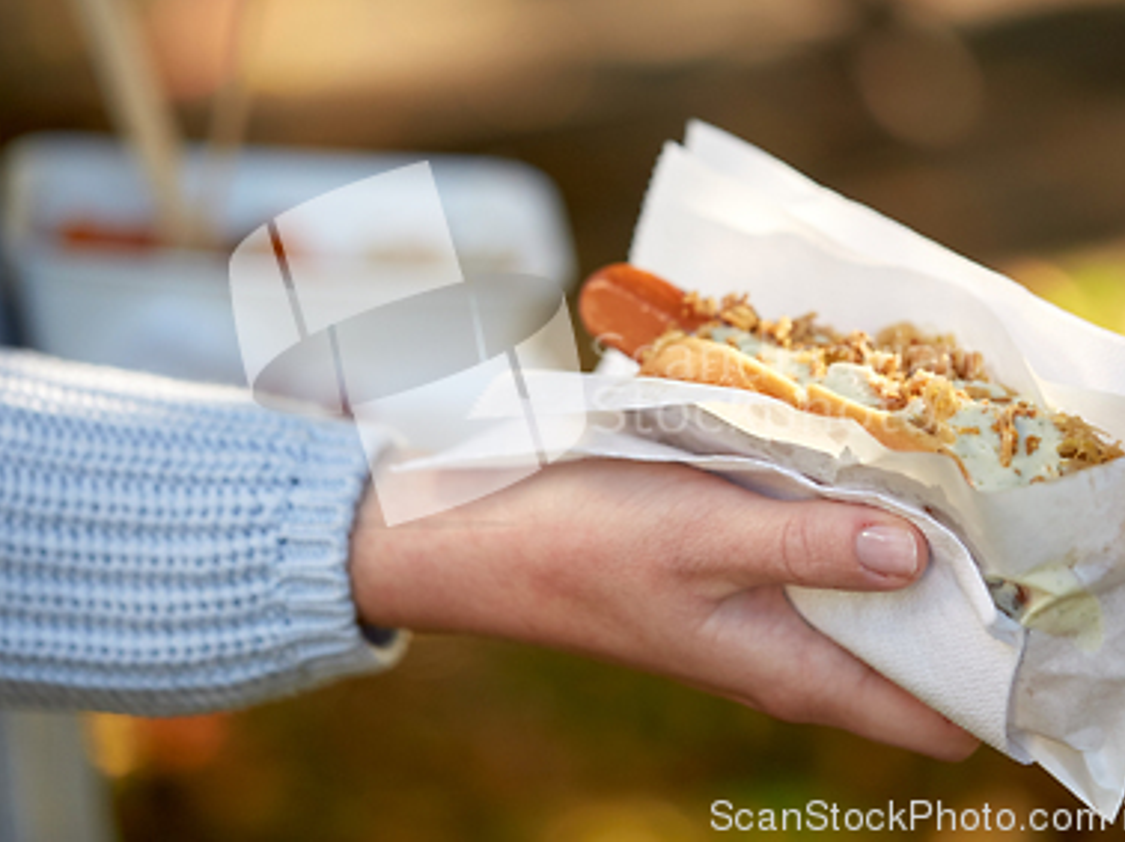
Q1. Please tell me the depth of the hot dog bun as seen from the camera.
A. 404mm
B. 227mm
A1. A

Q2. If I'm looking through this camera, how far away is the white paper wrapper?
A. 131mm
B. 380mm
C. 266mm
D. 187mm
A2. B

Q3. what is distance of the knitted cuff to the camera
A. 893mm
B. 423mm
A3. B

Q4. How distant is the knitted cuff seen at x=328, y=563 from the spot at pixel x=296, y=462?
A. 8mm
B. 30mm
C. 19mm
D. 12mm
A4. B

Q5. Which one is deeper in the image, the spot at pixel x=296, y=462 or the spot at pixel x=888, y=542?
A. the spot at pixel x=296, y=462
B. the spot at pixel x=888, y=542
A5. A

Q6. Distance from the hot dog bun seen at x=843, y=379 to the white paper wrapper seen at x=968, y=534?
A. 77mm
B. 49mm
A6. B

